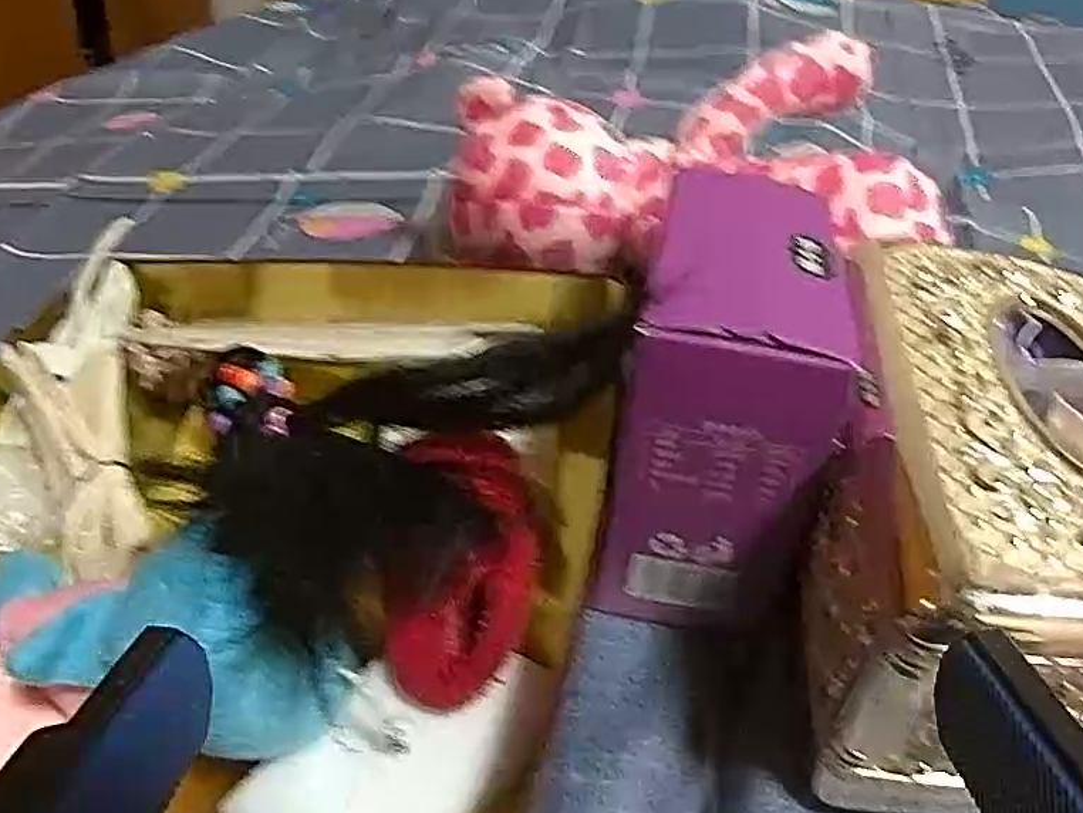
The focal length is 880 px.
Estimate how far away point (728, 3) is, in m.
0.821
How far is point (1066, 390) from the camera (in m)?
0.218
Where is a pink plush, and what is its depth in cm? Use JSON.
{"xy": [550, 185], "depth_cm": 37.5}
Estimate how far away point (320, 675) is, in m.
0.208
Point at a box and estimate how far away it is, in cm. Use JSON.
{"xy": [748, 358], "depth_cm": 21.8}
